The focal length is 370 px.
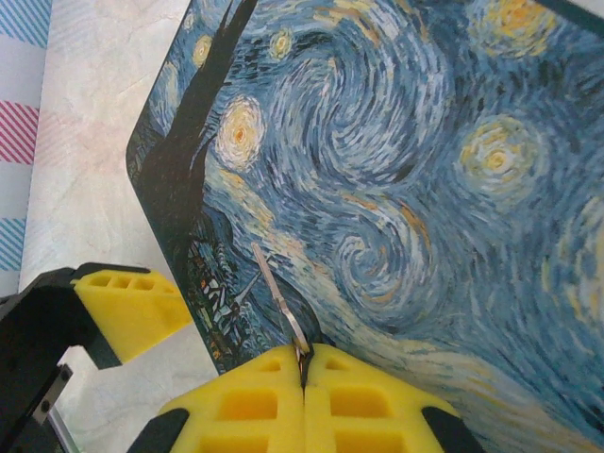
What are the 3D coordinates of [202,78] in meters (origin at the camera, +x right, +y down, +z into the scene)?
(-0.034, -0.053, 0.132)

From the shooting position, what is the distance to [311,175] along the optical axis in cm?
9.9

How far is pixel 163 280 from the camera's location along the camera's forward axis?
0.686ft

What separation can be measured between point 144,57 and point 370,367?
33.2 centimetres

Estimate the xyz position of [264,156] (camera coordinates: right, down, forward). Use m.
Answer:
(-0.010, -0.021, 0.110)

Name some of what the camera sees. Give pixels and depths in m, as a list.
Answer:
- thin dark-silvery metal key (276,291): 0.107 m

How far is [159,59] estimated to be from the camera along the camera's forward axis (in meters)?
0.301

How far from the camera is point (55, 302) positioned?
19.6cm

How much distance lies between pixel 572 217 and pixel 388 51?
0.052 meters

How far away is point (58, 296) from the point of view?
0.639 ft

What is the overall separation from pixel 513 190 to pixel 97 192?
39.2cm

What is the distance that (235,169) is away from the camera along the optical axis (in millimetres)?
119

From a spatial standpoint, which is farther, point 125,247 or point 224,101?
point 125,247

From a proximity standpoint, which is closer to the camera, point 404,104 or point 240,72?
point 404,104

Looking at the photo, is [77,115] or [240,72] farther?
[77,115]

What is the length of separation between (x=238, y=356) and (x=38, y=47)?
0.641 meters

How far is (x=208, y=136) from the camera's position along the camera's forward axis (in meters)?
0.129

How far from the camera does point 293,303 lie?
0.102 m
